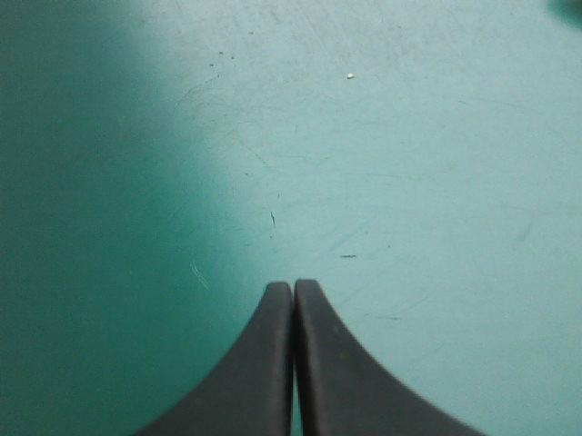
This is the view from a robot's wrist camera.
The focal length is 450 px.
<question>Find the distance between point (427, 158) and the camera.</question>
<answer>0.273 m</answer>
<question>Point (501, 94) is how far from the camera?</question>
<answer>0.293 m</answer>
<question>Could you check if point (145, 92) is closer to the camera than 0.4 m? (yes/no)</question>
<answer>yes</answer>
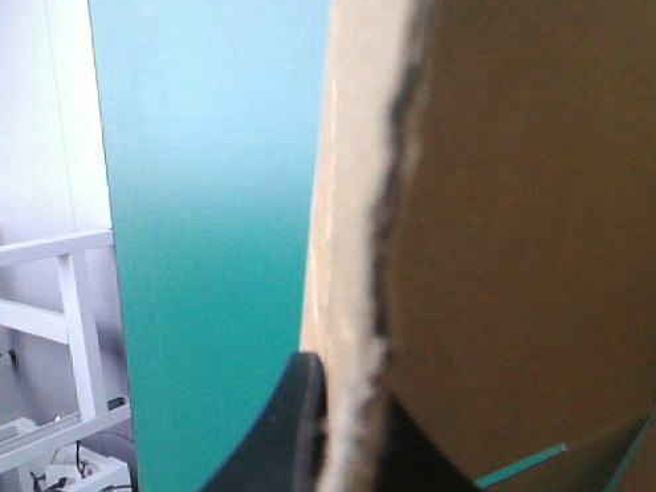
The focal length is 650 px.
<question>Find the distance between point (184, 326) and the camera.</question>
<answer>0.471 m</answer>
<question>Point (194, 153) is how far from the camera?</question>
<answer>0.435 m</answer>
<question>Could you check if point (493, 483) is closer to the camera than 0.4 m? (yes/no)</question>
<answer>yes</answer>
